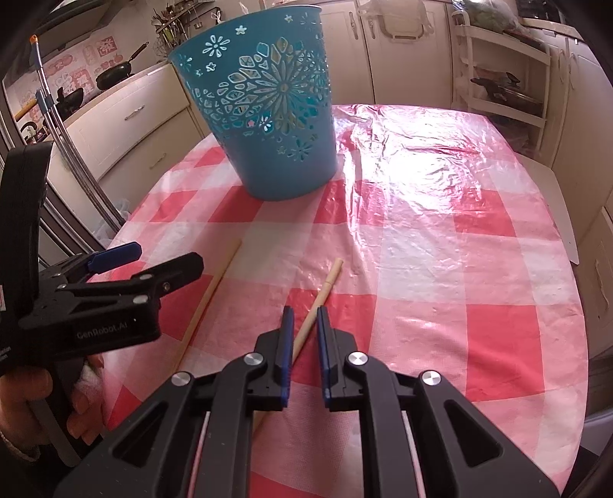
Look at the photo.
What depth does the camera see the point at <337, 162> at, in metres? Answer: Seen from the camera, the point at <337, 162> lies at a depth of 0.221 metres.
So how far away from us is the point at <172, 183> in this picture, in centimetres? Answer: The point at <172, 183> sits 30.0 centimetres from the camera.
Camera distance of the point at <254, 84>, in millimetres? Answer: The depth of the point at <254, 84> is 119 millimetres.
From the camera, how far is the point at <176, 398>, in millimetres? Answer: The point at <176, 398> lies at roughly 56 millimetres from the camera.
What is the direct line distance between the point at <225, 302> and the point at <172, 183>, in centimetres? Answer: The distance separating the point at <225, 302> and the point at <172, 183> is roughly 24.9 centimetres.
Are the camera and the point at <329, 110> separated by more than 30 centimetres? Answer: no
